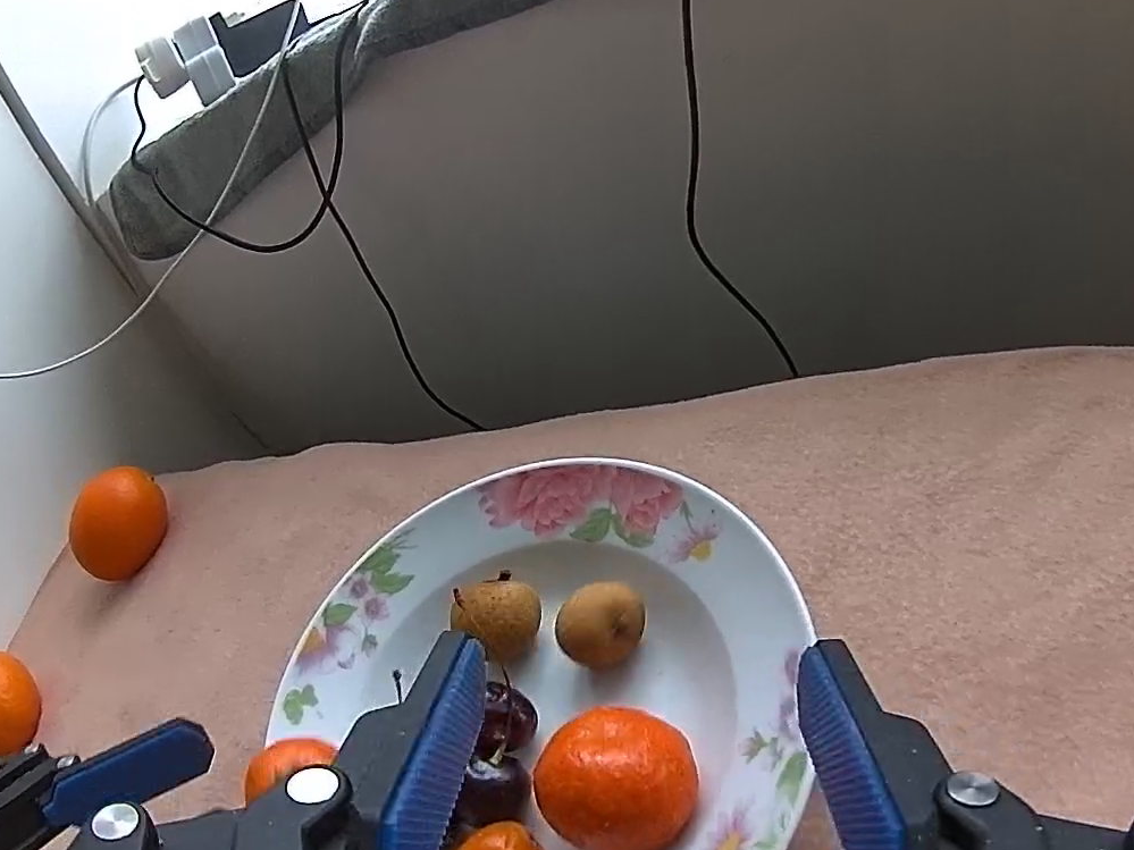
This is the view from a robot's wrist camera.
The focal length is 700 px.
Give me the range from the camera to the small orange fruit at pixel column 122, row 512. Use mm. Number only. 340
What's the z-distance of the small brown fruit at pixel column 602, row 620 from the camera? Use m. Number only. 0.200
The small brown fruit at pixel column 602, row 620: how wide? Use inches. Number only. 1.1
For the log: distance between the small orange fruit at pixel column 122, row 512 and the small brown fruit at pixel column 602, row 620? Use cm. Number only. 33.3
